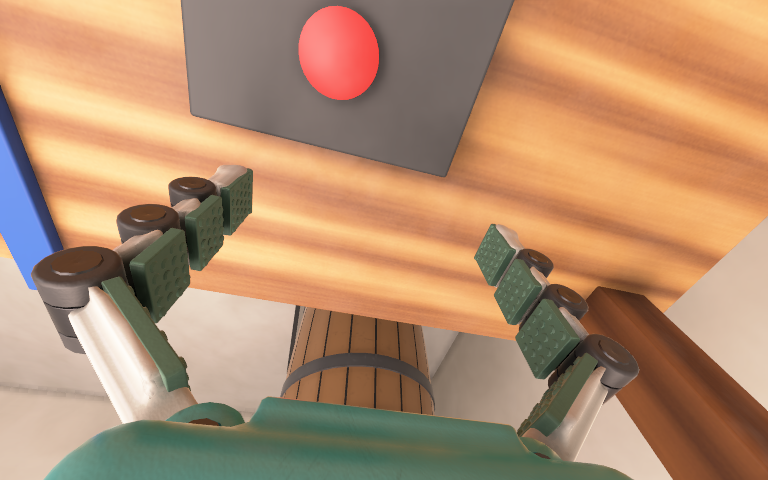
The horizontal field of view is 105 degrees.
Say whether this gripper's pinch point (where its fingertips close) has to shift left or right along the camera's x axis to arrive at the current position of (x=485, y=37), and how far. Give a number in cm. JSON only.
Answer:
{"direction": "right", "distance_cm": 5.1}

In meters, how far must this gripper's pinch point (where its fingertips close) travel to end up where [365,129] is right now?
0.05

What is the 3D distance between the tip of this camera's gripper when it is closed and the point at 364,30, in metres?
0.08

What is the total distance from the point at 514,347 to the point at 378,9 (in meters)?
1.14

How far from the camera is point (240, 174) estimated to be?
0.13m

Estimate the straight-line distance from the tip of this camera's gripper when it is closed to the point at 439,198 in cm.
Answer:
8.0

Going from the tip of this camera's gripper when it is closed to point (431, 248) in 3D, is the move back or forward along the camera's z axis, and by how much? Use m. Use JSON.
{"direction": "forward", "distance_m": 0.088}

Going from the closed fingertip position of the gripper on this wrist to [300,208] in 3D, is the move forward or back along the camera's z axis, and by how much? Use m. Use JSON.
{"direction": "forward", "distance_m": 0.066}

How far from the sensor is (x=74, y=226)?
0.720 feet

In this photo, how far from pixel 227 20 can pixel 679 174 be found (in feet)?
0.95

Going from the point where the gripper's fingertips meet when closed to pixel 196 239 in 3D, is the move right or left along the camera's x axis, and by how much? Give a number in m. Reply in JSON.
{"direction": "left", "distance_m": 0.057}

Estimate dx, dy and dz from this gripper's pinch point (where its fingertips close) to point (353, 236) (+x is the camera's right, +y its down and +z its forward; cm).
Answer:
(-1.8, 0.9, 8.0)

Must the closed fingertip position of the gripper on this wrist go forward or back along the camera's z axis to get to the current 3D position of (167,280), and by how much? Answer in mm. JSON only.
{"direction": "back", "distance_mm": 64}

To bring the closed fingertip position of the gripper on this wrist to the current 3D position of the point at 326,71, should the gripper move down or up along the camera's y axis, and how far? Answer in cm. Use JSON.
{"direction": "up", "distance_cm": 6.5}

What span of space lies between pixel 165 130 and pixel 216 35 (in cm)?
8.1

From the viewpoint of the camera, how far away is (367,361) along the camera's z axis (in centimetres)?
64.2

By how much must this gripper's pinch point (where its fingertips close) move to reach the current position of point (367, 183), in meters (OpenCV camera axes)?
(-0.006, -0.027, 0.057)

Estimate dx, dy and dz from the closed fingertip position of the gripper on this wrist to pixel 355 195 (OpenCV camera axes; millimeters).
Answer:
(-15, -20, 61)

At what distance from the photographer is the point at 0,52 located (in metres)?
0.16

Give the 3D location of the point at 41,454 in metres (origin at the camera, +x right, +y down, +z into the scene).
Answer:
(-1.692, 1.060, 1.476)
